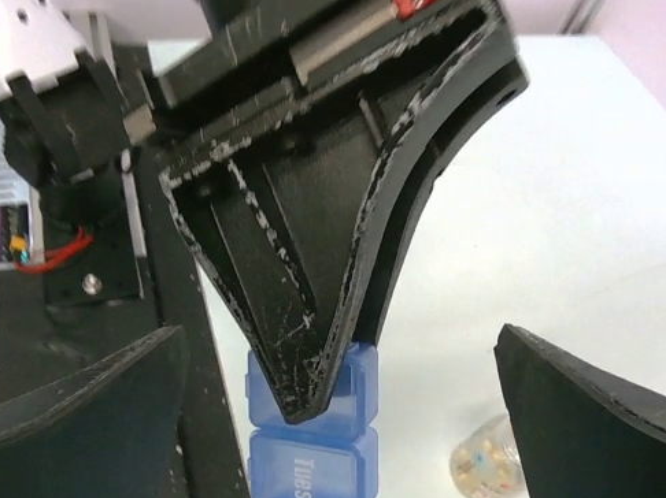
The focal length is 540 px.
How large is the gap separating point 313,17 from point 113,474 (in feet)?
0.36

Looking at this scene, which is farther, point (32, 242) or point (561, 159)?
point (561, 159)

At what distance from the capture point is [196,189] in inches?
6.33

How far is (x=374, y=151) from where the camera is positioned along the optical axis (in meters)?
0.14

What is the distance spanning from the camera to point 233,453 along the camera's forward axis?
0.39m

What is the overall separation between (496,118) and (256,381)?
1.986ft

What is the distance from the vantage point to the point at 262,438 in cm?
16.9

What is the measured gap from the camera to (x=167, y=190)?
15.8cm

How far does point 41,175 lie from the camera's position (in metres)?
0.38

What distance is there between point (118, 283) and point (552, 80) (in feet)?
2.12

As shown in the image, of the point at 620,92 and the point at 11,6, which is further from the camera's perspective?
the point at 620,92

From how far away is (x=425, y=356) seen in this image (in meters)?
0.46

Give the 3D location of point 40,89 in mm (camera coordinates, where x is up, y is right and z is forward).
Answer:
(106, -195, 364)

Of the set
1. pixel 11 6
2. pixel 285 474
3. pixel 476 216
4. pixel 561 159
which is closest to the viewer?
pixel 285 474

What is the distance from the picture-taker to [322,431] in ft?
0.54

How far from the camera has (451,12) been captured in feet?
0.41

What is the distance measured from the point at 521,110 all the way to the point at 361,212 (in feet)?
2.09

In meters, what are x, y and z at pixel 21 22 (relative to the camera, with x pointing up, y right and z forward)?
(0.148, -0.203, 0.358)

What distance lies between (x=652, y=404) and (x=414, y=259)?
1.443 feet

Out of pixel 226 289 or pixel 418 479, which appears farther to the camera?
pixel 418 479

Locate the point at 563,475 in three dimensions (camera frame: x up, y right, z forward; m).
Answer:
(-0.045, 0.045, 0.101)

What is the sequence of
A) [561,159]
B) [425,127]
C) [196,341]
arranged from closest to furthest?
[425,127] < [196,341] < [561,159]

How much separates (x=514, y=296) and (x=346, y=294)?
41.0 centimetres
